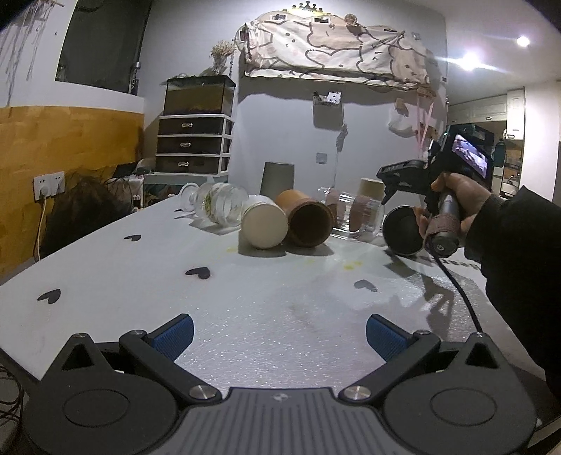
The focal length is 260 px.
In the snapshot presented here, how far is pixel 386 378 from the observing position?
2.57 inches

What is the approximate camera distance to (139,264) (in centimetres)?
28.0

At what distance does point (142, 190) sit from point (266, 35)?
39.10 inches

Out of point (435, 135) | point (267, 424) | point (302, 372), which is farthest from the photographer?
point (435, 135)

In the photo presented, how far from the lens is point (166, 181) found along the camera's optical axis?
104.2cm

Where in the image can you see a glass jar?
(219, 201)

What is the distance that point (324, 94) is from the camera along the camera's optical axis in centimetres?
109.4

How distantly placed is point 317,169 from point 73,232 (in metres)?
1.120

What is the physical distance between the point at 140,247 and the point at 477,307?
0.455 m

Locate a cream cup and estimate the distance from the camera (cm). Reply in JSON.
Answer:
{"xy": [264, 225], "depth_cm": 35.0}

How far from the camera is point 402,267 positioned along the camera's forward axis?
35.9 cm

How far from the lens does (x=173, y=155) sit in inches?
41.89

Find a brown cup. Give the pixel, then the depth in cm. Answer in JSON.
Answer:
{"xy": [308, 219], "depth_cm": 40.3}

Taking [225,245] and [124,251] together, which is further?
[225,245]

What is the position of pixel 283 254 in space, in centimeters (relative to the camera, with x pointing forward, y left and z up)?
(35.7, -0.4, 0.2)

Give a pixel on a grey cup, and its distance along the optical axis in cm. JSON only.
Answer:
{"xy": [277, 177], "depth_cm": 49.5}

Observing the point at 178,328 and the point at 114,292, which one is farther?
the point at 114,292

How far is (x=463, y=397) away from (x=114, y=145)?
141.5cm

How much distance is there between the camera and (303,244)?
388 millimetres

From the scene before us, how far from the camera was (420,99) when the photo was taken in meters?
1.025

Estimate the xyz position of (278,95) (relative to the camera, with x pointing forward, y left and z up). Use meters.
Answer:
(1.124, 0.009, 0.800)
